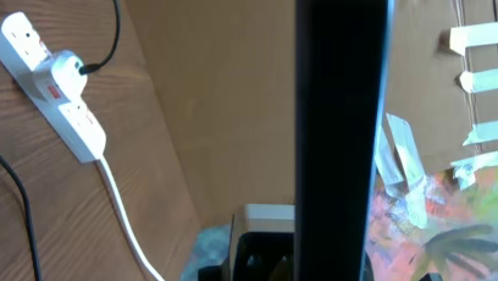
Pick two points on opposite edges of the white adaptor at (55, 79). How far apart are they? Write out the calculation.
Real span ≈ 19.9 cm
Opposite edges: (5, 16), (105, 142)
Apparent span = √((105 - 5)² + (142 - 16)²) = 161 px
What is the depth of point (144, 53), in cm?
90.8
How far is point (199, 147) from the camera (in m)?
0.968
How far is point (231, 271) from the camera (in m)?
0.212
